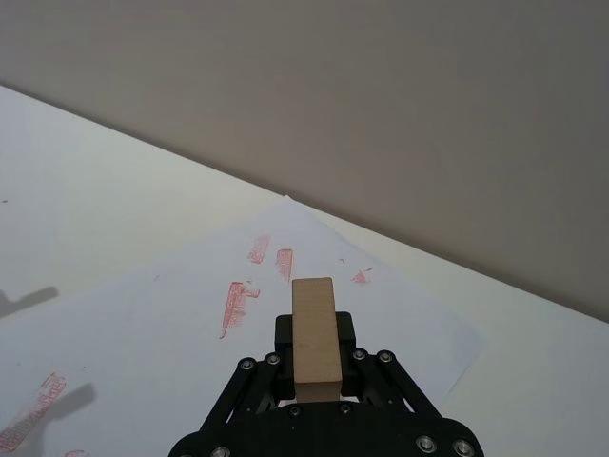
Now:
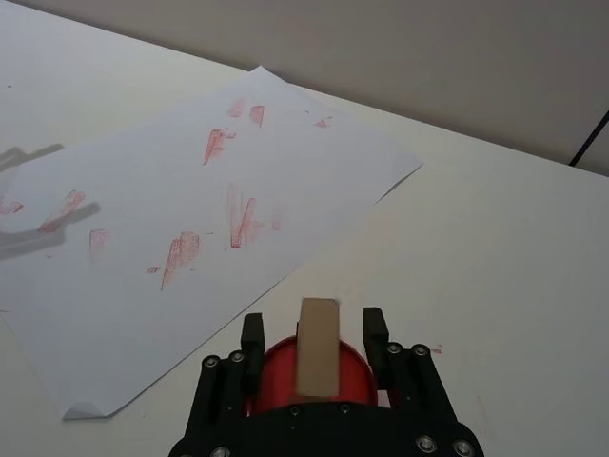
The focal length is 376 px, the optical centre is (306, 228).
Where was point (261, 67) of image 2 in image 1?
[287, 196]
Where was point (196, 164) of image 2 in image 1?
[212, 335]
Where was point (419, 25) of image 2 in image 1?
[476, 180]
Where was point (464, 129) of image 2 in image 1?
[518, 287]
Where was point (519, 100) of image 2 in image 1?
[587, 268]
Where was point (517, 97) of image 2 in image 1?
[585, 265]
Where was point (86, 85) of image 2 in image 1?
[88, 208]
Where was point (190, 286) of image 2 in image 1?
out of view
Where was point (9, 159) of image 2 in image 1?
out of view
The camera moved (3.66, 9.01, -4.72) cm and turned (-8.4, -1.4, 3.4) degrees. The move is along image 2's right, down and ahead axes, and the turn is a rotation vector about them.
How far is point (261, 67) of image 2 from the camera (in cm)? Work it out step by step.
Match in image 1: (287, 196)
Lens distortion: small
Corrected for the turn = (287, 196) rotated by (8.4, 1.4, -3.4) degrees = (292, 140)
Parallax in y = 140 - 67 = 73 px
Pixels from centre = 140 - 228 = -88 px
Depth = (focal length * move down - pixels from centre * move ahead) / parallax = (376 * 9.01 - (-88) * (-4.72)) / 73 = (3387.76 - 415.36) / 73 = 2972.4 / 73 = 40.7 cm
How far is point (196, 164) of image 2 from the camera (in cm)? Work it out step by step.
Match in image 1: (212, 335)
Lens distortion: small
Corrected for the turn = (212, 335) rotated by (8.4, 1.4, -3.4) degrees = (229, 282)
Parallax in y = 282 - 164 = 118 px
Pixels from centre = 282 - 228 = 54 px
Depth = (focal length * move down - pixels from centre * move ahead) / parallax = (376 * 9.01 - 54 * (-4.72)) / 118 = (3387.76 - (-254.88)) / 118 = 3642.64 / 118 = 30.9 cm
